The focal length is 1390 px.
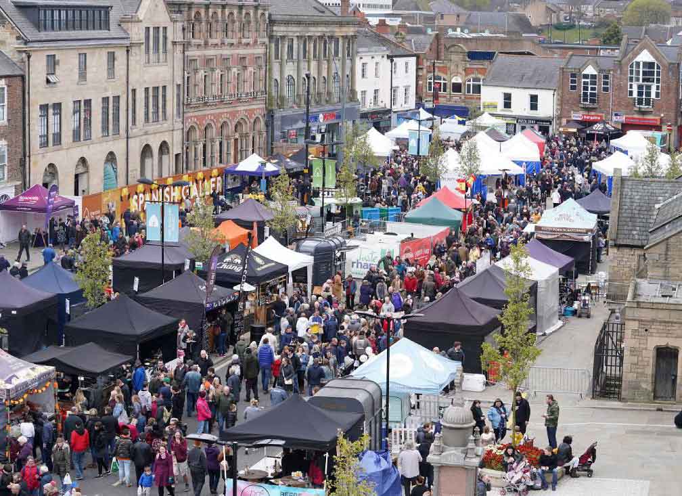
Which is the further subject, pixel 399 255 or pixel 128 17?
pixel 128 17

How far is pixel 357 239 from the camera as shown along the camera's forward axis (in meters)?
48.2

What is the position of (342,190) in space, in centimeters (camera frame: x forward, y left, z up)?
(5641, -7, 233)

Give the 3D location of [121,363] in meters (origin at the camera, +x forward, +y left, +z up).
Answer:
(30.69, 4.84, -2.55)

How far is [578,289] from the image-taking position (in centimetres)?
4547

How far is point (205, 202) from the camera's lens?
185 feet

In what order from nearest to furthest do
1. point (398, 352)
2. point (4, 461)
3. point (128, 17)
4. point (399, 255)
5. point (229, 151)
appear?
point (4, 461)
point (398, 352)
point (399, 255)
point (128, 17)
point (229, 151)

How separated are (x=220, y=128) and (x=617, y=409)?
43573 millimetres

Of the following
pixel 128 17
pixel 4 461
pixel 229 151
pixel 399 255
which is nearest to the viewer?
pixel 4 461

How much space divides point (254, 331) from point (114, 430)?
997cm

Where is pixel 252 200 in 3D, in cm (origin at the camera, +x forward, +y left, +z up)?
(4981, 316, 169)

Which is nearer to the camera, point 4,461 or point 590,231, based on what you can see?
point 4,461

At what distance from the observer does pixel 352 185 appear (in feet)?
186

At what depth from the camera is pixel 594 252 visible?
1944 inches

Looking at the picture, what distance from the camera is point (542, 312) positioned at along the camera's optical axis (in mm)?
40375

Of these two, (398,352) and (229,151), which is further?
(229,151)

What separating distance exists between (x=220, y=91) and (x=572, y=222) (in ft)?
97.1

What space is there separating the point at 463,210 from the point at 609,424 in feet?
80.9

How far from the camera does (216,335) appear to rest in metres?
36.8

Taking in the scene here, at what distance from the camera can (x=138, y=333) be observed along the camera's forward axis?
105ft

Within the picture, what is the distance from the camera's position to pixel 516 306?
2956 centimetres

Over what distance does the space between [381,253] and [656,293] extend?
44.7 feet

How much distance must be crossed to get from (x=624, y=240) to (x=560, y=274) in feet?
8.54
